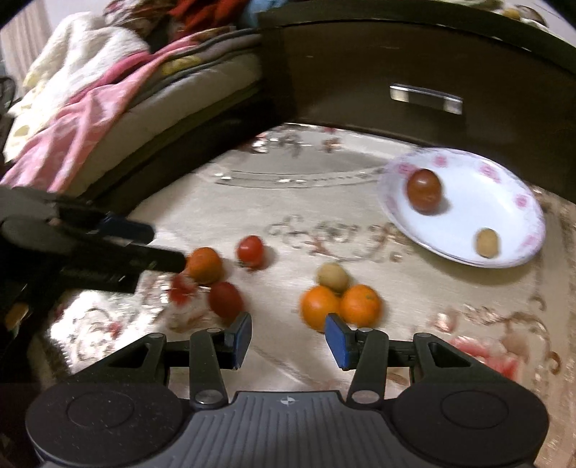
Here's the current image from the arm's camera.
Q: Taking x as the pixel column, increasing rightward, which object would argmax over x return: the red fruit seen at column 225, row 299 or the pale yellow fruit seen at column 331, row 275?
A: the pale yellow fruit
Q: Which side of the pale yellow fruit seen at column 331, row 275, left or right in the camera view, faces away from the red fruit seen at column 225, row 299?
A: right
